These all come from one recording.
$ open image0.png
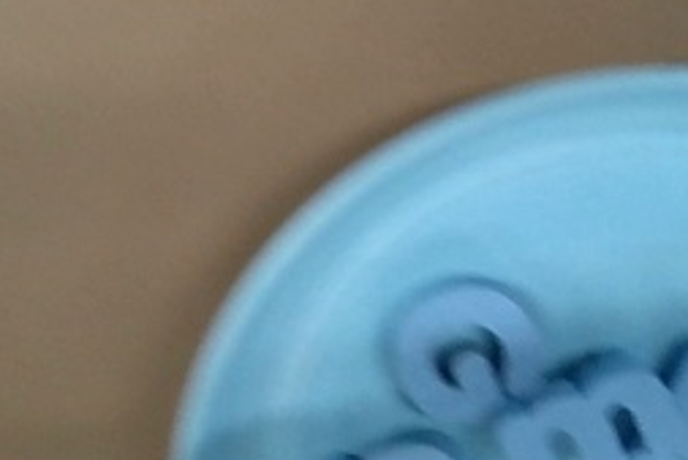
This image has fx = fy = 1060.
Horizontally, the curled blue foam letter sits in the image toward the right.
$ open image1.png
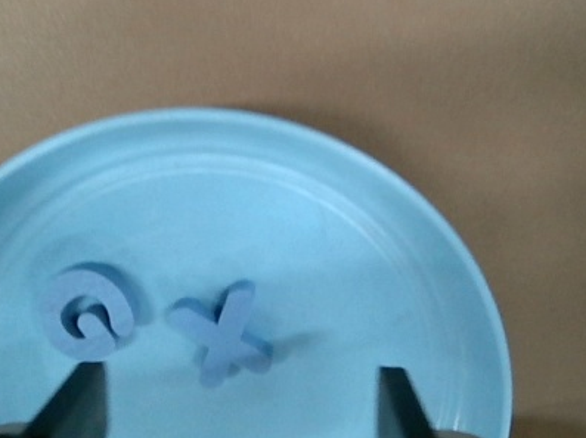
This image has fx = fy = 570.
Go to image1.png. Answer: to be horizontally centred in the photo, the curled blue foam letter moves right.
